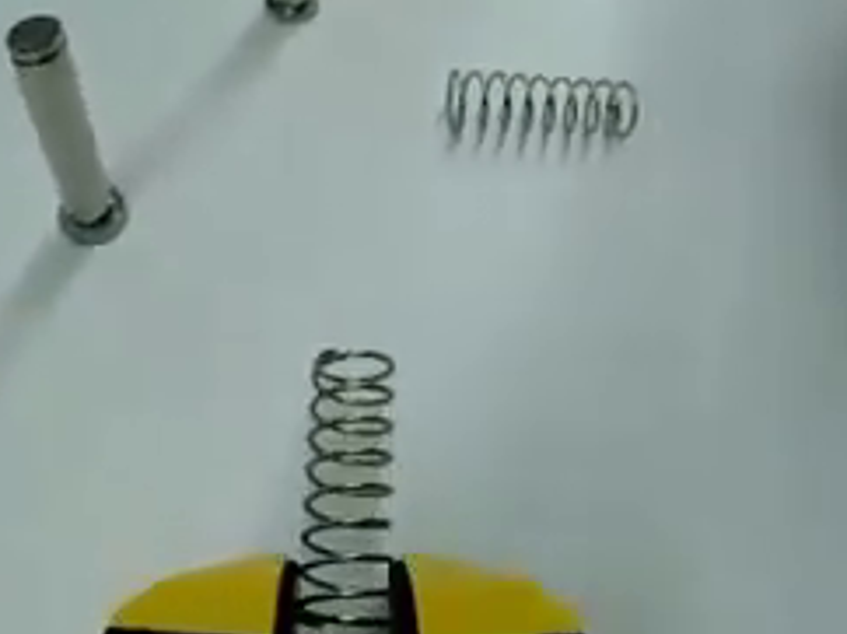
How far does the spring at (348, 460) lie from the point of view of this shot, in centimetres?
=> 14 centimetres
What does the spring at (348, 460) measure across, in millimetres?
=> 18 millimetres
